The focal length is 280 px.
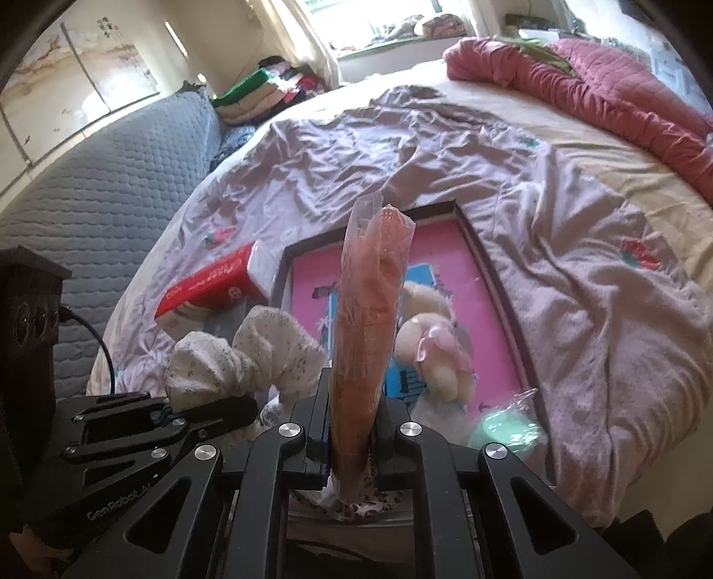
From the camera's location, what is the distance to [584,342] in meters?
0.168

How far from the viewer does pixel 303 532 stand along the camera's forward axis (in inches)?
6.98

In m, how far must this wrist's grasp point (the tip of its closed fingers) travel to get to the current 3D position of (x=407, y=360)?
0.060

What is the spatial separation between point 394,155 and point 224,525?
576mm

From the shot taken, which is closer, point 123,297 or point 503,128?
point 503,128

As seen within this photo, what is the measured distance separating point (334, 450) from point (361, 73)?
3.013 meters

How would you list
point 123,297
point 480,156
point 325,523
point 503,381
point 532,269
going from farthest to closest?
point 123,297 → point 480,156 → point 532,269 → point 503,381 → point 325,523

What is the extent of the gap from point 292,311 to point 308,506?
0.683 ft

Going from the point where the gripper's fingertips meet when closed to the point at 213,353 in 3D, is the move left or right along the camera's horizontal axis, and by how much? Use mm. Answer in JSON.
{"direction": "left", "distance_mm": 72}

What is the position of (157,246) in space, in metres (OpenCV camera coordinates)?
(-0.638, -0.191, 0.729)

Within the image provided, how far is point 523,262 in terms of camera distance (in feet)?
0.772

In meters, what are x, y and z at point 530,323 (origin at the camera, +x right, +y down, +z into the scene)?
(0.145, 0.015, 0.190)

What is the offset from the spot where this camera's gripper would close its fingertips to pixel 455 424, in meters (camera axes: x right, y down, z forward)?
(0.065, 0.040, 0.027)

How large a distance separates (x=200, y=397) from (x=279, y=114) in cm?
182.4

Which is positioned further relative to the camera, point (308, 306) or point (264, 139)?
point (264, 139)

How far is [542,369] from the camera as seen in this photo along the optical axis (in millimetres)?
176

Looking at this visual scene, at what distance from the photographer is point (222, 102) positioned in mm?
1353

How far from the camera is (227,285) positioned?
280 millimetres

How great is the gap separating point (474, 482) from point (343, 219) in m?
0.353

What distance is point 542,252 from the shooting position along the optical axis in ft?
0.778

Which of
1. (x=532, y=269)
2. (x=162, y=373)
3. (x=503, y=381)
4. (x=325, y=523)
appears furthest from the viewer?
(x=162, y=373)

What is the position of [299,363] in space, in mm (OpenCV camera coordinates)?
(-28, 32, 144)

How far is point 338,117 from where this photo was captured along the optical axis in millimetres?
721

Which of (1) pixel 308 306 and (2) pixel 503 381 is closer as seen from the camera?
(2) pixel 503 381

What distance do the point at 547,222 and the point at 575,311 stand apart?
4.81 inches

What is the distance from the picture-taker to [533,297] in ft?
0.683

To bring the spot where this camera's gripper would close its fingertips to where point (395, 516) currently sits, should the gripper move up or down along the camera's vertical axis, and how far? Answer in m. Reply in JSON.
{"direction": "down", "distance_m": 0.106}
